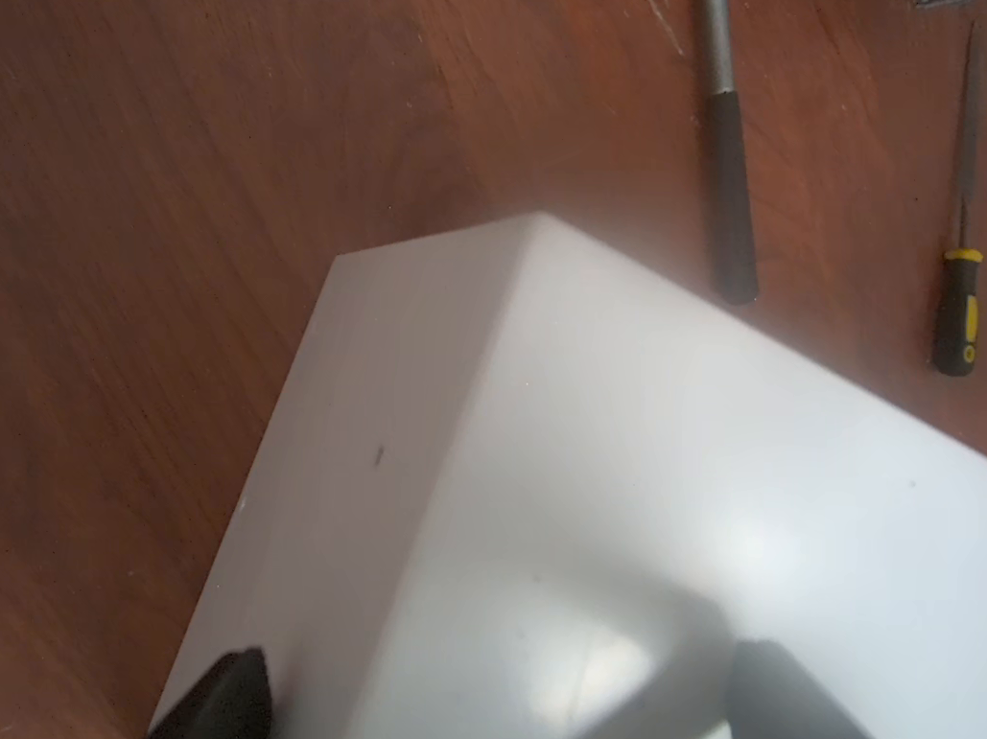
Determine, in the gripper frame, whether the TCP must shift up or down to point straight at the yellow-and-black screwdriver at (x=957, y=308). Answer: down
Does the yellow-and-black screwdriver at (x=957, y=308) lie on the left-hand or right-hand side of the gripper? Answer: right
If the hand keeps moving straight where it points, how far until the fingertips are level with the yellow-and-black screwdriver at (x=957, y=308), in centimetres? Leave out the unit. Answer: 22.7
